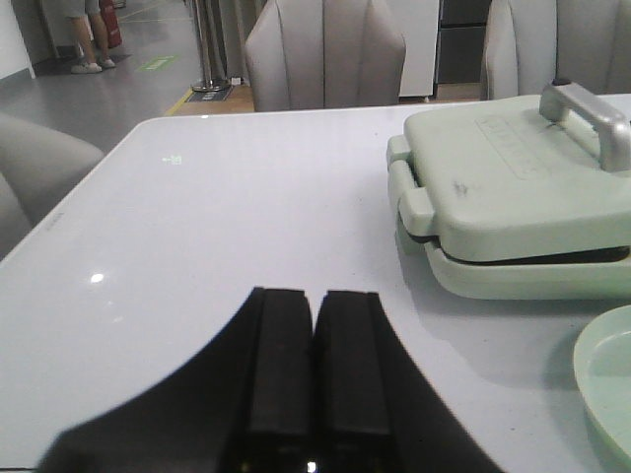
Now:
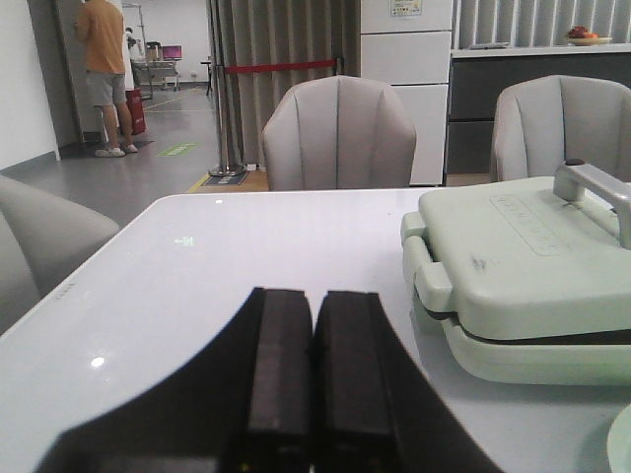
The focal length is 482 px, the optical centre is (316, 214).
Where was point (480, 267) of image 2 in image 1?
[462, 192]
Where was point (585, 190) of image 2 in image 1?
[569, 111]
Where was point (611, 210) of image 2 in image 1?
[594, 131]
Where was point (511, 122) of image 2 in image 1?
[503, 31]
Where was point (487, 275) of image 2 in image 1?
[468, 200]
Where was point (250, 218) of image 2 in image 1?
[236, 141]
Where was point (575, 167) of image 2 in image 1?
[561, 87]
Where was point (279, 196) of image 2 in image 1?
[265, 117]
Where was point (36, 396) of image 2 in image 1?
[38, 324]
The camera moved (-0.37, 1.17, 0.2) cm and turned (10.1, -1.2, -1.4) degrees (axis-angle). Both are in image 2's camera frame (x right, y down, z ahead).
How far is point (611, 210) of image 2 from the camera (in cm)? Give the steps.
Same point in image 1: (594, 131)
Lens distortion: small
With the camera's turn undone = (594, 131) rotated by (-10.1, 1.2, 1.4) degrees = (605, 223)
Disparity in y = 223 - 210 = 13 px
Pixels from centre = 223 - 214 = 9 px
Depth = (focal length * move down - pixels from centre * move ahead) / disparity = (482 * 1.17 - 9 * 0.2) / 13 = (563.94 - 1.8) / 13 = 562.14 / 13 = 43.2 cm
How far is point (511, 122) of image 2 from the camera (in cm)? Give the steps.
Same point in image 1: (503, 31)
Lens distortion: small
With the camera's turn undone = (503, 31) rotated by (-10.1, 1.2, 1.4) degrees = (509, 126)
Disparity in y = 126 - 122 = 4 px, too small to triangulate
Depth by eye ~ 127.2 cm
